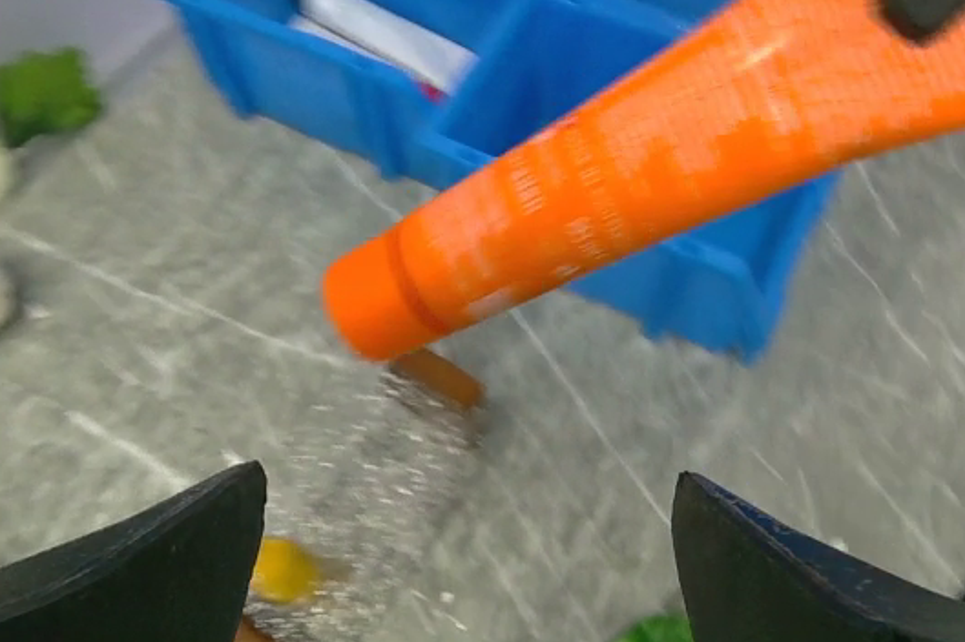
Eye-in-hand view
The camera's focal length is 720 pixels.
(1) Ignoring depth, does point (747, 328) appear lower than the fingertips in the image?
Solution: no
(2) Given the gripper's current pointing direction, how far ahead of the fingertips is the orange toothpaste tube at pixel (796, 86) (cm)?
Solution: 4.8
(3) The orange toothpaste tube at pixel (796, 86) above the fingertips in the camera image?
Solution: yes
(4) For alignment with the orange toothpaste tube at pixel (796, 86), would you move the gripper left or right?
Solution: right
